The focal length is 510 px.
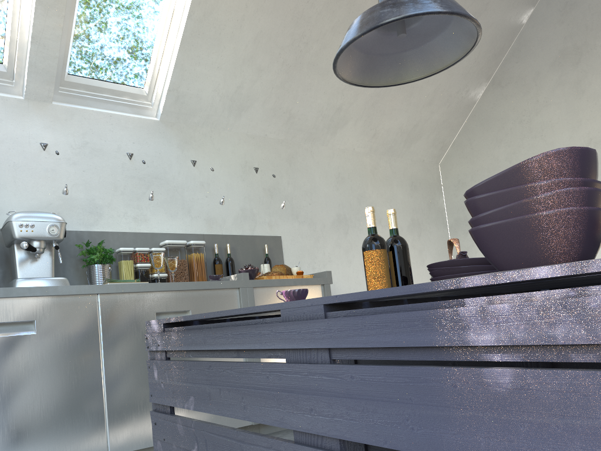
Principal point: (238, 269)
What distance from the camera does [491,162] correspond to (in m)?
5.33

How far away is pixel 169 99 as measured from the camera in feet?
12.7

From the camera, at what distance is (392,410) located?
790 mm

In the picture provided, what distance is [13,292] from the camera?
2668 millimetres

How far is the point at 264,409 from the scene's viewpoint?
42.1 inches

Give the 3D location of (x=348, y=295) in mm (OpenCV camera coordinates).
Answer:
(189, 45, 873)

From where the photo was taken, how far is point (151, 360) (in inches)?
60.9

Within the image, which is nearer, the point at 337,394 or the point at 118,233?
the point at 337,394

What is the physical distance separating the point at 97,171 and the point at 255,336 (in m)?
2.84

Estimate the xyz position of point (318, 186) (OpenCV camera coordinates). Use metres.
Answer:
(0.76, -0.77, 4.76)

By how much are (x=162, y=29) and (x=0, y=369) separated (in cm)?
255

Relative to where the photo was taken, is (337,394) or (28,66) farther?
(28,66)

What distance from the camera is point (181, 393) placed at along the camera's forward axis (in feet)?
4.56

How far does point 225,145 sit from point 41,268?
6.17ft

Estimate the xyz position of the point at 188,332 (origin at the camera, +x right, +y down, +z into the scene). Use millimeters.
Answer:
(-128, 166, 1343)

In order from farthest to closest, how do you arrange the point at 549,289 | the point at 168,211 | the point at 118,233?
1. the point at 168,211
2. the point at 118,233
3. the point at 549,289

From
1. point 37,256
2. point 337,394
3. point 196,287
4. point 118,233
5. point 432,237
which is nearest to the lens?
point 337,394

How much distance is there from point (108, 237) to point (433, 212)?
372 centimetres

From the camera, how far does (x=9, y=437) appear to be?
8.47 feet

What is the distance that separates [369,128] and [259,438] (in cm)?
445

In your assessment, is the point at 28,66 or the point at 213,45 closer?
the point at 28,66

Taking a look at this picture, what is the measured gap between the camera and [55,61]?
3346 millimetres

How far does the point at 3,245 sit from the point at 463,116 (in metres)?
4.75
